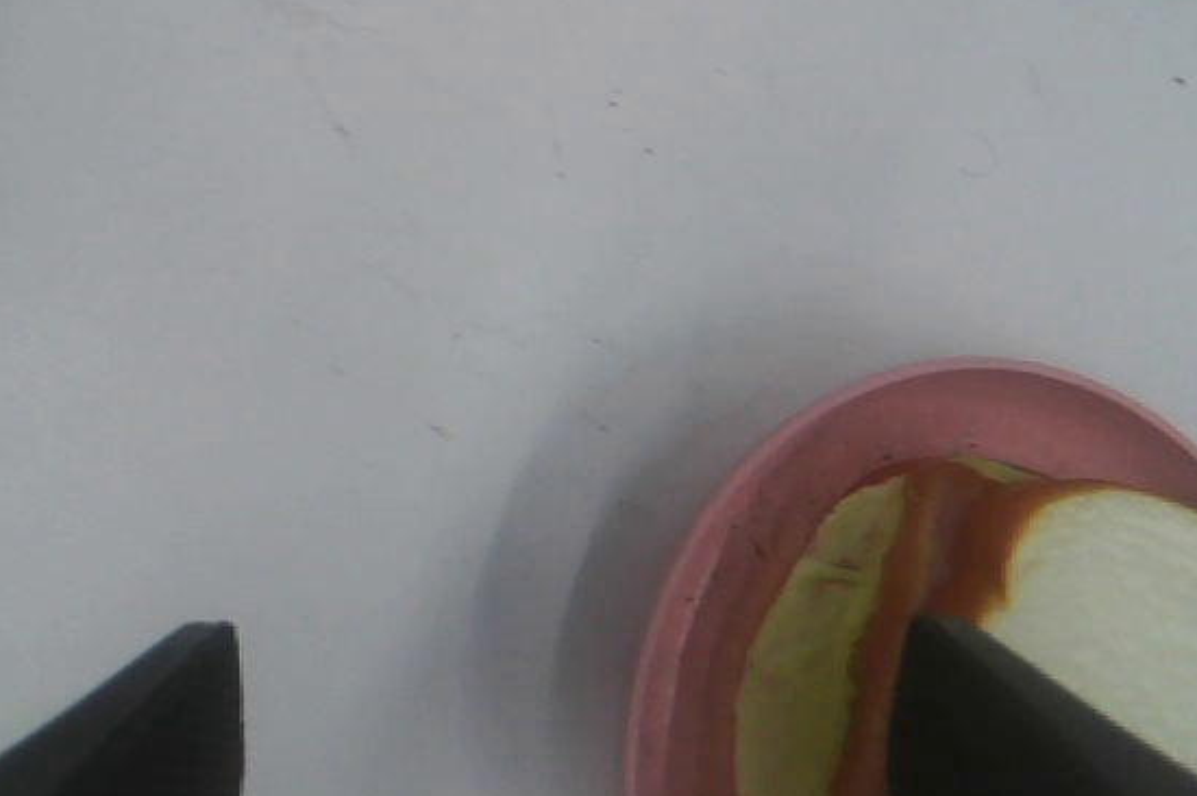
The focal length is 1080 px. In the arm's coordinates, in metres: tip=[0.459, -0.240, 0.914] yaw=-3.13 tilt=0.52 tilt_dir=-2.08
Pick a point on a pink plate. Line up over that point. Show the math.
Pink plate: at (688, 653)
Spot straight below the gripper: (383, 589)
Error right in the image ≈ 0.076 m
Error up in the image ≈ -0.016 m
Image right, in the arm's axes = (cos(yaw), sin(yaw)) = (cos(-3.13), sin(-3.13)) = (-1.000, -0.012)
Image up, in the arm's axes = (-sin(yaw), cos(yaw)) = (0.012, -1.000)
Move = error right * image right + error up * image up = 0.076 * (-1.000, -0.012) + (-0.016) * (0.012, -1.000) = (-0.076, 0.015) m
Target = tip + move = (0.459, -0.240) + (-0.076, 0.015) = (0.383, -0.225) m
Length of the move = sqrt((-0.076)^2 + 0.015^2) = 0.077 m
Lined up before the move (within 0.02 m)? 0.077 >= 0.02, so no
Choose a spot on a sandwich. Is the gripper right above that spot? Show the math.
Sandwich: at (1119, 629)
Spot straight below the gripper: (383, 589)
Error right in the image ≈ 0.170 m
Error up in the image ≈ -0.008 m
Image right, in the arm's axes = (cos(yaw), sin(yaw)) = (cos(-3.13), sin(-3.13)) = (-1.000, -0.012)
Image up, in the arm's axes = (-sin(yaw), cos(yaw)) = (0.012, -1.000)
Move = error right * image right + error up * image up = 0.170 * (-1.000, -0.012) + (-0.008) * (0.012, -1.000) = (-0.170, 0.006) m
Target = tip + move = (0.459, -0.240) + (-0.170, 0.006) = (0.289, -0.234) m
Length of the move = sqrt((-0.170)^2 + 0.006^2) = 0.170 m
Lined up (within 0.02 m)? 0.170 >= 0.02, so no
